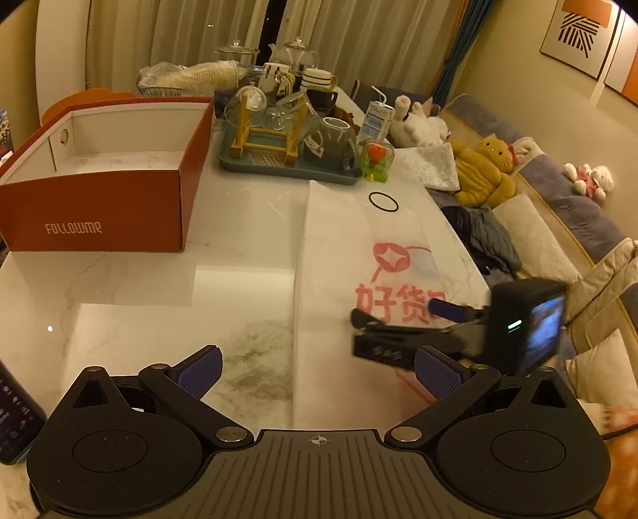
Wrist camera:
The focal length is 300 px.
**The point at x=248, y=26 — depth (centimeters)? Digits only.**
139.6

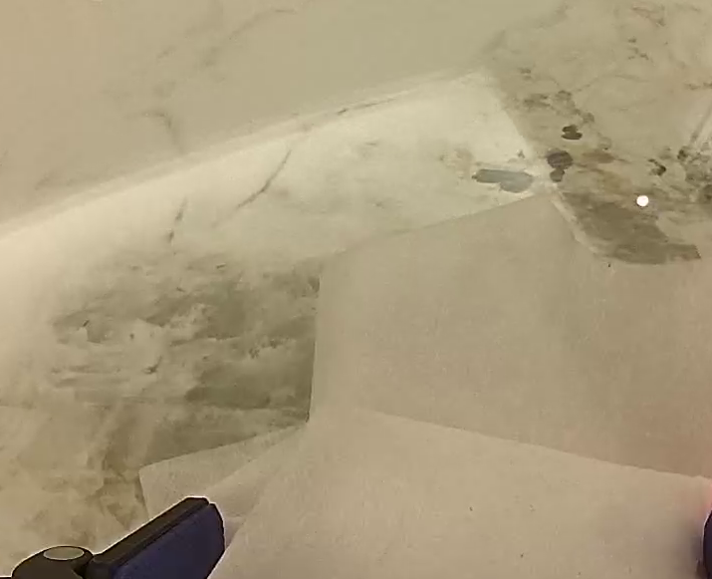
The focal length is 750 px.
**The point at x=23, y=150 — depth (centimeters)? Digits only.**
21.2

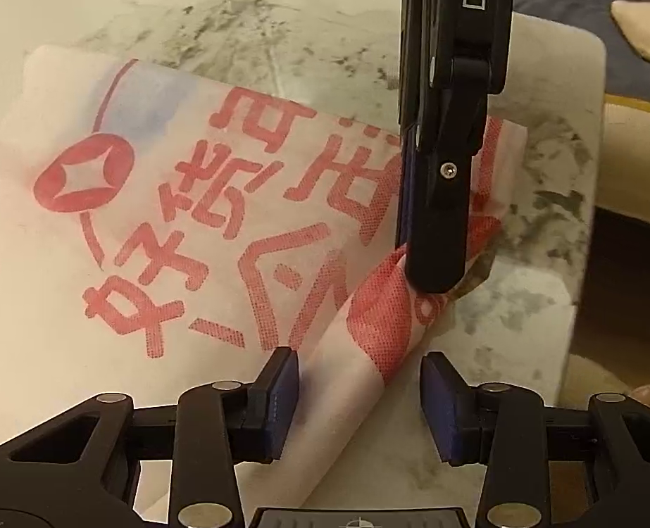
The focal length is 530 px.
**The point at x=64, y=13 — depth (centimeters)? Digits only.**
33.0

